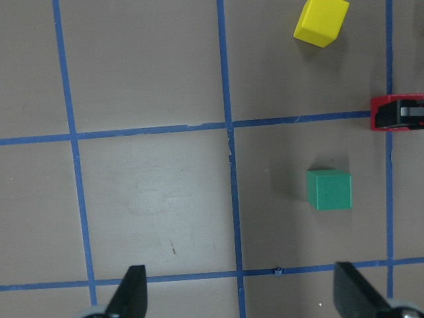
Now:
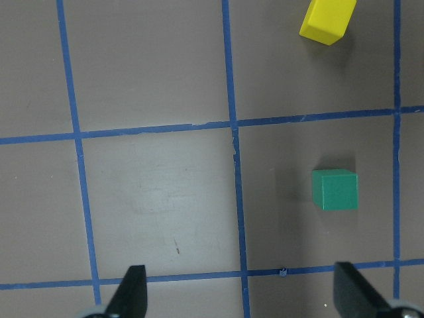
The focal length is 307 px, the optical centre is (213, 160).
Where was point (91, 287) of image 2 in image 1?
[87, 288]
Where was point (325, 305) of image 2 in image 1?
[320, 304]
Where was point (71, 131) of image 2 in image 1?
[67, 132]
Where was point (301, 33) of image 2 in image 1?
[295, 35]
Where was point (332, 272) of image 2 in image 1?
[328, 272]
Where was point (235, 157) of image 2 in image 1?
[230, 158]
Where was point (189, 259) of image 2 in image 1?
[185, 259]
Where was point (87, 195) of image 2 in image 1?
[83, 196]
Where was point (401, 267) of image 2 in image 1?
[394, 266]
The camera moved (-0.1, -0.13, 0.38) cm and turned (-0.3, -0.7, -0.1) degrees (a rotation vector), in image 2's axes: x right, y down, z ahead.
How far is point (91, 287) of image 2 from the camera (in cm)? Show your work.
Match in image 1: (87, 288)
Lens distortion: small
With the camera's turn undone = (87, 288) rotated by (0.3, 0.7, 0.1) degrees = (91, 285)
Disparity in y = 285 - 287 = -2 px, too small to triangulate
Depth by eye ≈ 49.7 cm
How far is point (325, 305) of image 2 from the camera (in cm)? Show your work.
Match in image 1: (320, 304)
Lens distortion: small
With the camera's turn undone = (320, 304) rotated by (0.3, 0.7, 0.1) degrees = (324, 303)
Disparity in y = 303 - 305 = -2 px, too small to triangulate
Depth by eye ≈ 49.2 cm
